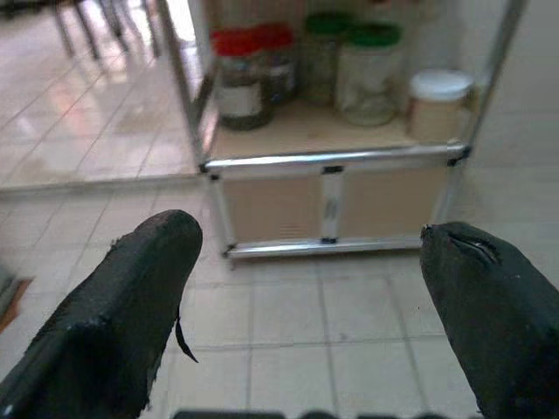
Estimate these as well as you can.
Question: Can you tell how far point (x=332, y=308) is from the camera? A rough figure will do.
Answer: 0.91 meters

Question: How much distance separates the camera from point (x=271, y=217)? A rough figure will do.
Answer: 0.88 meters

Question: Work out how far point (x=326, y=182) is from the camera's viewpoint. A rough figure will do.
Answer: 0.82 meters

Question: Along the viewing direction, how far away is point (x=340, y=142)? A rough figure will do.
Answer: 0.81 meters

